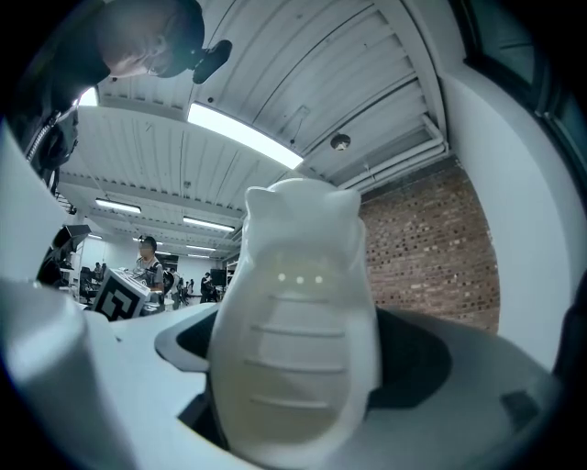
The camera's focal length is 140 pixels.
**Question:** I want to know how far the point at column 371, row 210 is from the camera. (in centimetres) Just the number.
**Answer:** 182.7

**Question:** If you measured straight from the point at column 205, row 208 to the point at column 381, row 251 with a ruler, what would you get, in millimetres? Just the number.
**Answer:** 3105

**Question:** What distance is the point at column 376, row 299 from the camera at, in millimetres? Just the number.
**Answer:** 1581

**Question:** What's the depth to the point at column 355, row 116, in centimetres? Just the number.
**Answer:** 111.6

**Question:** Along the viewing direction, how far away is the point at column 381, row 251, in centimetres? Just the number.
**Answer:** 165.5

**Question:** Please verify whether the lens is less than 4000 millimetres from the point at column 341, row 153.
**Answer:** Yes

